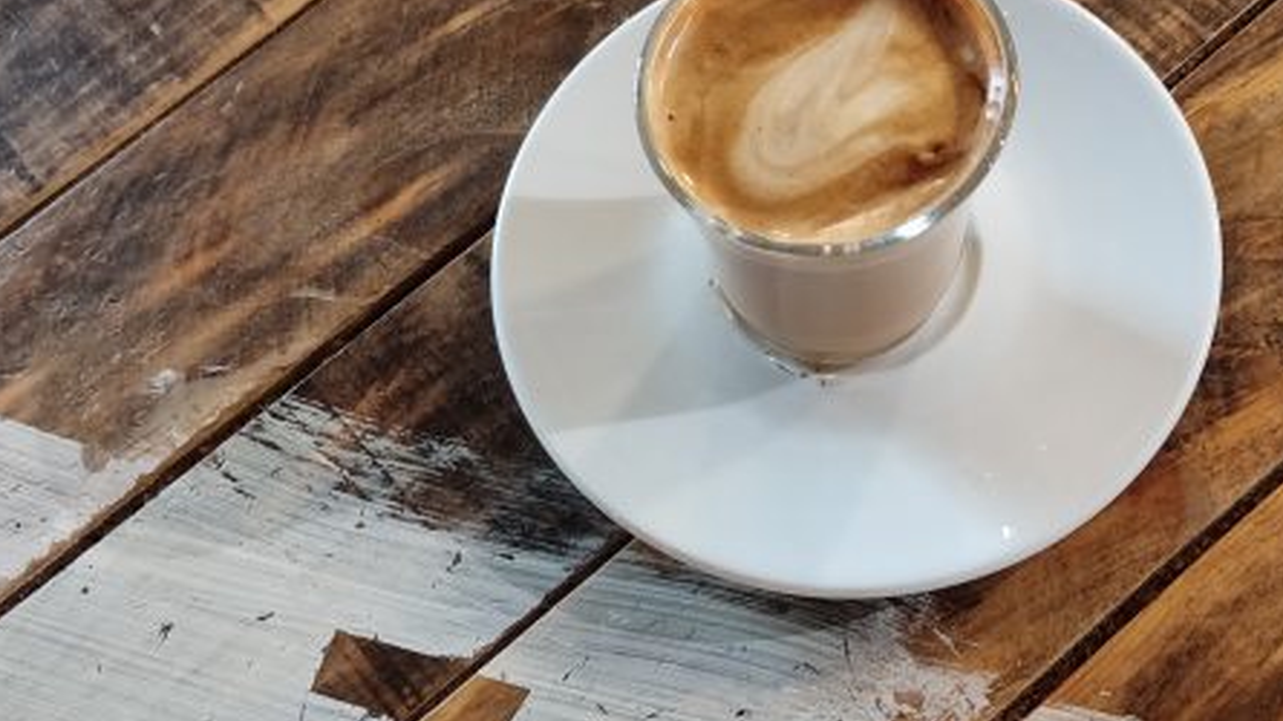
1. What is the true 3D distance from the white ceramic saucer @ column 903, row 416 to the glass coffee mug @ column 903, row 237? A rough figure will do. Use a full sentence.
The direct distance between the white ceramic saucer @ column 903, row 416 and the glass coffee mug @ column 903, row 237 works out to 5 centimeters.
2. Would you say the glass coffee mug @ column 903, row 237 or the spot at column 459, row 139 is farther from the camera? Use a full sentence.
Checking the glass coffee mug @ column 903, row 237 against the spot at column 459, row 139, the farther from the camera turns out to be the spot at column 459, row 139.
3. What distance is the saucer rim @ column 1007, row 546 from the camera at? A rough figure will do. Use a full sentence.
Seen from the camera, the saucer rim @ column 1007, row 546 lies at a depth of 51 centimeters.
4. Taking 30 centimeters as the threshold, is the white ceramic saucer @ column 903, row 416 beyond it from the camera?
yep
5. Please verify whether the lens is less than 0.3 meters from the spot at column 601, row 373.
nope
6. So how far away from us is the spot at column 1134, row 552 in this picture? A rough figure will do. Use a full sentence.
The spot at column 1134, row 552 lies at roughly 53 centimeters from the camera.
